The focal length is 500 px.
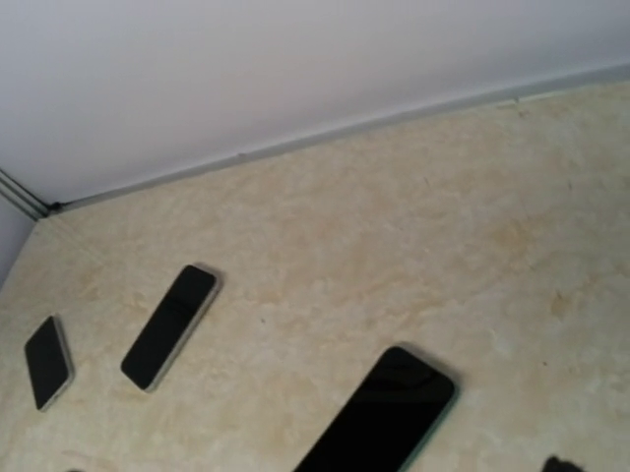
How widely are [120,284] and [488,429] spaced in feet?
1.662

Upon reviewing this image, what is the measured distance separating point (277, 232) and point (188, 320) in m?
0.135

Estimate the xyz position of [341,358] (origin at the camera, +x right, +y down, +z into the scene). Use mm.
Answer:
(26, 103, 418)

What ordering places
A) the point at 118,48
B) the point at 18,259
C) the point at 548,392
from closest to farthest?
1. the point at 548,392
2. the point at 118,48
3. the point at 18,259

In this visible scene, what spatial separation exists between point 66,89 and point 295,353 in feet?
1.698

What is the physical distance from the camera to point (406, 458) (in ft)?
1.086

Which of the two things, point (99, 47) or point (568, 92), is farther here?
point (99, 47)

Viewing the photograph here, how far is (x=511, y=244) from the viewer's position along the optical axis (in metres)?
0.398

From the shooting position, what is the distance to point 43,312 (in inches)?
28.46

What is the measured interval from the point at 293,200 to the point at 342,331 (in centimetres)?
19.1

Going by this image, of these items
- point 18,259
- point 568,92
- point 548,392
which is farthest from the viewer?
point 18,259

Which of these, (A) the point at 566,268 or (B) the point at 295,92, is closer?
(A) the point at 566,268

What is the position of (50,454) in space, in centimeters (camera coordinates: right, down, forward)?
(-30.7, 25.9, 52.7)

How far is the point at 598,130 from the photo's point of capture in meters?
0.414

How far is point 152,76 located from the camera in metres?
0.621

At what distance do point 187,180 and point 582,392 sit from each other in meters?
0.579

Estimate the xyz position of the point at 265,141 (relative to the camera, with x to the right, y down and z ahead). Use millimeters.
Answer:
(-62, -131, 684)

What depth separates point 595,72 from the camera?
46.3cm

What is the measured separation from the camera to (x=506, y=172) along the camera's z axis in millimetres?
442

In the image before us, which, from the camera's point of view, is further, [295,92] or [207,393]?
[295,92]

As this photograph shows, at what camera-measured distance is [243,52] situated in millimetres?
563

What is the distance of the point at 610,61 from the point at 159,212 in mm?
601

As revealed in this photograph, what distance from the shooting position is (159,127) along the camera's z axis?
702 mm
